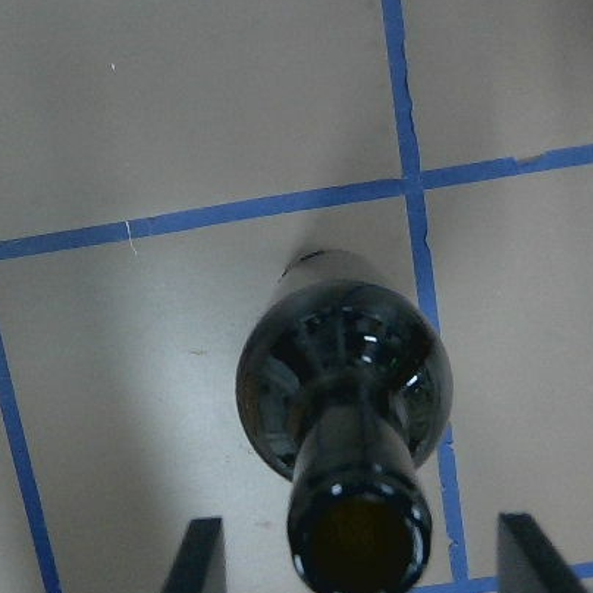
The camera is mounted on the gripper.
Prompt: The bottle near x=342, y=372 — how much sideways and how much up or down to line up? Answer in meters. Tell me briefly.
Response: 0.002 metres left and 0.034 metres up, then it's aligned.

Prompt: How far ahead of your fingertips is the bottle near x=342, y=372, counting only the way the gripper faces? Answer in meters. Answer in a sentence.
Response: It's 0.038 metres.

